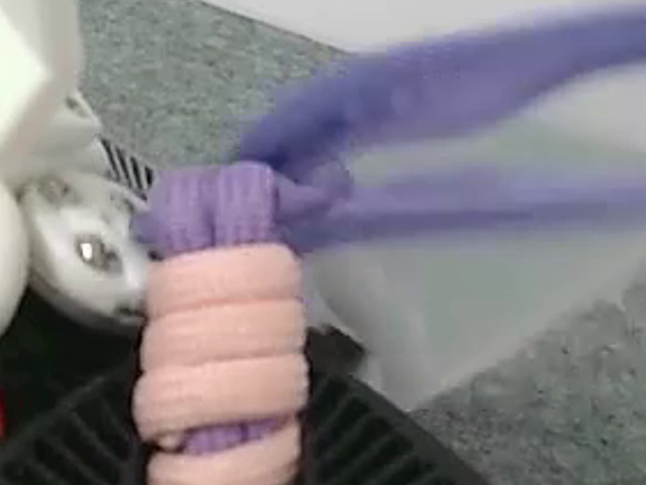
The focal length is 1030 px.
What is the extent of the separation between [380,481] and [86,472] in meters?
0.03

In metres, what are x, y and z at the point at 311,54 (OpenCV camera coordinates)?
(-0.006, -0.097, 0.525)

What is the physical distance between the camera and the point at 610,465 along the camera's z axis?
1.261ft

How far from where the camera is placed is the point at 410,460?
0.10 m

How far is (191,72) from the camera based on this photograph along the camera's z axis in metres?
0.49

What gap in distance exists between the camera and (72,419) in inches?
4.20

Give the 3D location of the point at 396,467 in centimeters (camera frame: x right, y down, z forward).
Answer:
(0.7, 2.1, 10.2)

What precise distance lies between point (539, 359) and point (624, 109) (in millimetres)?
170

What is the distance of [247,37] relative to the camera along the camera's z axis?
0.52 m

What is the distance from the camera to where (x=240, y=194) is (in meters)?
0.11

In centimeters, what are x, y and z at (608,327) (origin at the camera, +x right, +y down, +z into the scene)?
(11.7, 3.5, 43.4)

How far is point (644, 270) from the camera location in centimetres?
46.5

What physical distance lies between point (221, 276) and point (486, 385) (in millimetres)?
300

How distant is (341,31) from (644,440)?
0.26 meters

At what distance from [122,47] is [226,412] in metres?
0.41

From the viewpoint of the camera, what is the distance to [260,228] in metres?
0.11

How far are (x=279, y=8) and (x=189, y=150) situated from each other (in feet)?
0.41

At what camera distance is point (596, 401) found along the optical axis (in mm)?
404
